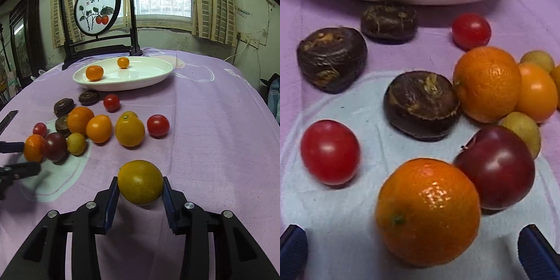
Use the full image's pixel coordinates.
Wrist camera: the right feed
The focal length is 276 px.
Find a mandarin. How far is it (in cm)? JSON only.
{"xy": [428, 212], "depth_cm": 9.3}
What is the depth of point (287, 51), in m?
0.171
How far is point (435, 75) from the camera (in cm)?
15.4
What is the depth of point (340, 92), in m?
0.160
